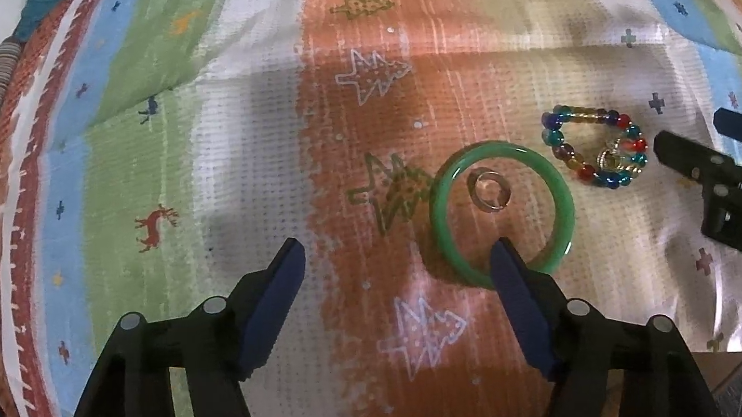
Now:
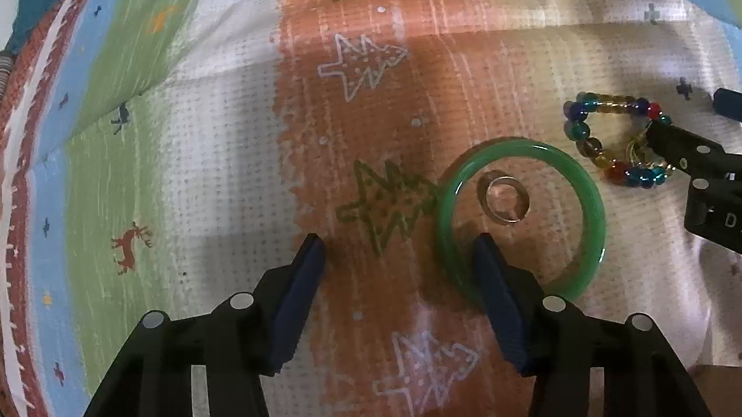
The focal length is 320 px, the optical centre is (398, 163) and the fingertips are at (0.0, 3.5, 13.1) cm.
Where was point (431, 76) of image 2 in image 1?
[431, 88]
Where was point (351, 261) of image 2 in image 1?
[359, 238]
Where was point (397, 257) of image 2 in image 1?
[399, 235]
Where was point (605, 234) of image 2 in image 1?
[574, 225]
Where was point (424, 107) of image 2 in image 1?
[425, 113]
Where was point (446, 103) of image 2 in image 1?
[442, 110]
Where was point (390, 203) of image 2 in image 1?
[394, 190]
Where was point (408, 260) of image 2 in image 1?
[408, 238]
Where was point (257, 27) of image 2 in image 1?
[281, 37]
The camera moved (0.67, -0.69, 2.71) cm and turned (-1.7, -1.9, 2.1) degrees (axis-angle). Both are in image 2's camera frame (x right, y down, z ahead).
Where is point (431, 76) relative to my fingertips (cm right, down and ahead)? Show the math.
In image 1: (431, 88)
Lens distortion: small
Corrected for the turn = (431, 88) rotated by (1.7, 1.9, -2.1) degrees = (439, 76)
Disparity in x = 439 - 431 = 8 px, too small to triangulate
Depth by eye ≈ 13.9 cm
Right of the camera = (x - centre x) · depth / focal length = (431 - 398) · 13.9 / 320 = 1.4 cm
Down from the camera = (y - centre y) · depth / focal length = (76 - 163) · 13.9 / 320 = -3.8 cm
From the fingertips = (right, down, depth) - fingertips = (1.4, -3.8, 13.9) - (0.0, 3.5, 13.1) = (1.4, -7.3, 0.8) cm
Would the fingertips close on that exact spot? no
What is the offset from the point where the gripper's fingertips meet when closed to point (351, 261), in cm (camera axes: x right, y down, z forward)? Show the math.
In image 1: (359, 238)
Lens distortion: small
Corrected for the turn = (359, 238) rotated by (1.7, 1.9, -2.1) degrees = (373, 229)
Disparity in y = 229 - 261 = -32 px
Pixels from centre = 229 - 163 = 66 px
Depth = (focal length · move down - pixels from centre · move ahead) / disparity = (320 · (-0.69) - 66 · 2.71) / (-32) = (-220.8 - 178.86) / (-32) = -399.66 / (-32) = 12.5 cm
Right of the camera ≈ -1.9 cm
Down from the camera ≈ 4.0 cm
From the fingertips = (right, down, depth) - fingertips = (-1.9, 4.0, 12.5) - (0.0, 3.5, 13.1) = (-1.9, 0.5, -0.6) cm
Would the fingertips close on that exact spot? yes
